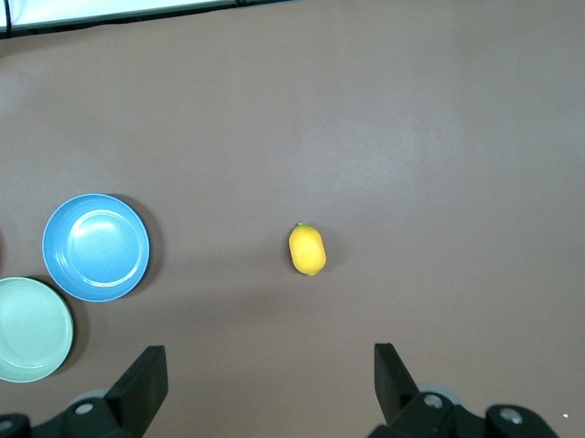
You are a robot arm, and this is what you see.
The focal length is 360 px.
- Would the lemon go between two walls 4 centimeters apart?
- No
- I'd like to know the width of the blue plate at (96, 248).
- Around 19 centimeters across.
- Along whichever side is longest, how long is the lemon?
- 9 centimeters.
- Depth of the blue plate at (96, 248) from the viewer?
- I'd estimate 65 centimeters.
